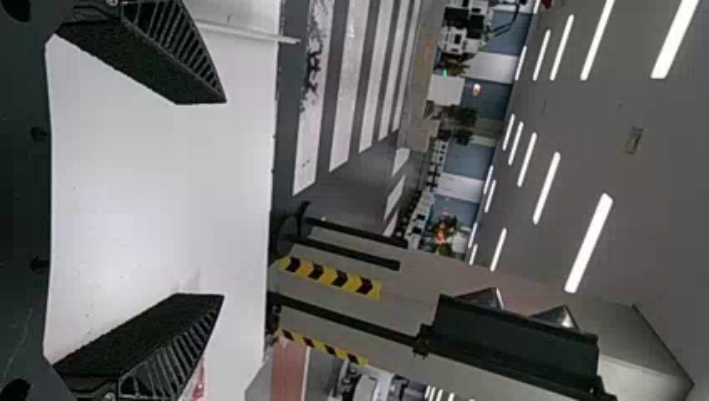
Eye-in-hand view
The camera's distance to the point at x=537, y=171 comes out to 6.98 metres.
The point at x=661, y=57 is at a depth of 3.31 metres.
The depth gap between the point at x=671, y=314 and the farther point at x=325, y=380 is 3.12 metres.
